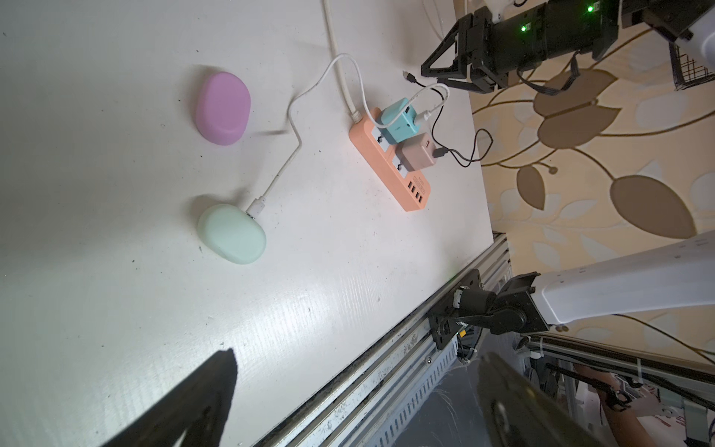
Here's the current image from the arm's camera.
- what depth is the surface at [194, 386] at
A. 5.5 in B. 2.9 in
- B. 2.9 in
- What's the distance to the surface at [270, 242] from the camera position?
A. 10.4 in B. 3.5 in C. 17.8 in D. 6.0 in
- A. 10.4 in
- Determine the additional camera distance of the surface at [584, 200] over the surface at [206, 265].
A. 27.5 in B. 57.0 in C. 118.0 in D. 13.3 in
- D. 13.3 in
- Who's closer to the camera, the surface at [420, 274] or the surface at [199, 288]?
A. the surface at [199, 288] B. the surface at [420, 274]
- A. the surface at [199, 288]
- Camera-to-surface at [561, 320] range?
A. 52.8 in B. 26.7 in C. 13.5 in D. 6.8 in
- C. 13.5 in
